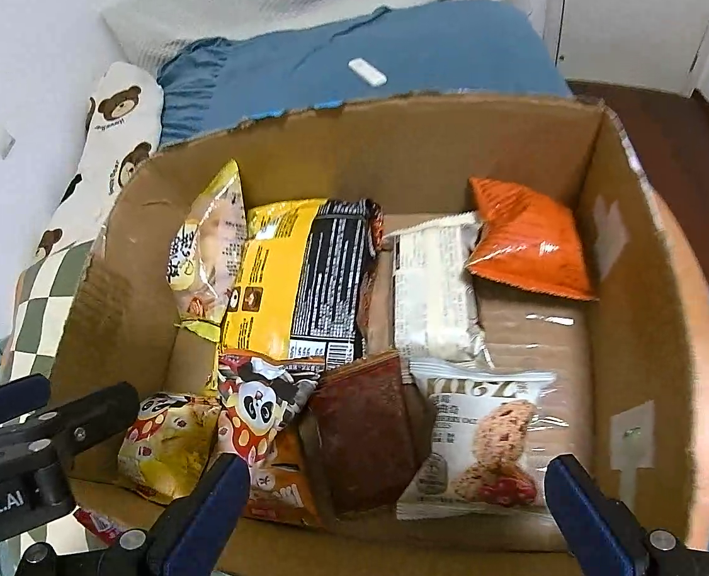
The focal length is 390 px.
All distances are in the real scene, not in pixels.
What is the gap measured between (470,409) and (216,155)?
24.2cm

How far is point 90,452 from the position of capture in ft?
0.68

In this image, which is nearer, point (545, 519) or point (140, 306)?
point (545, 519)

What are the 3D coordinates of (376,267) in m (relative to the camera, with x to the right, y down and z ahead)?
(0.015, -0.014, 0.265)

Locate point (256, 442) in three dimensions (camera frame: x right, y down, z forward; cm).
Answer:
(-5.8, 8.7, 20.6)

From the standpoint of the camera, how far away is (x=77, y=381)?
0.21 m

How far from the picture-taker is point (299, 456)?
209 mm

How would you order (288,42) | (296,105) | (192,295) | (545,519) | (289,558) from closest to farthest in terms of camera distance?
(289,558)
(545,519)
(192,295)
(296,105)
(288,42)

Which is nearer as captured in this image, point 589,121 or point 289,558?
point 289,558

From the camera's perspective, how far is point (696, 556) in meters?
0.04

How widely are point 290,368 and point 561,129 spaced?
0.22m

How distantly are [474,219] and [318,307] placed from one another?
0.12m

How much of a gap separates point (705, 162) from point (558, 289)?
5.769ft

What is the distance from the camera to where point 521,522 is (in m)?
0.17

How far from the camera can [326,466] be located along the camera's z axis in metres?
0.21

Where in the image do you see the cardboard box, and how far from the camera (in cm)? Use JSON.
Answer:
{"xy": [638, 275], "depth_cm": 15.2}

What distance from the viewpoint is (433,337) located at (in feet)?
0.70

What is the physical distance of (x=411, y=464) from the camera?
0.625ft
